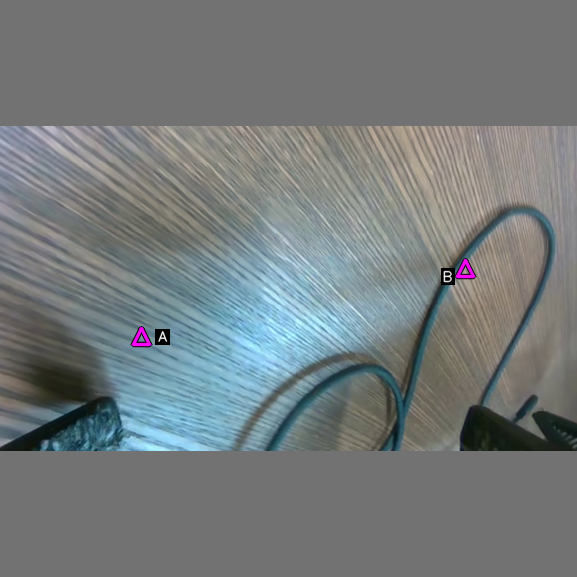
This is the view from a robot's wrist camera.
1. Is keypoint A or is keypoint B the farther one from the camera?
keypoint B
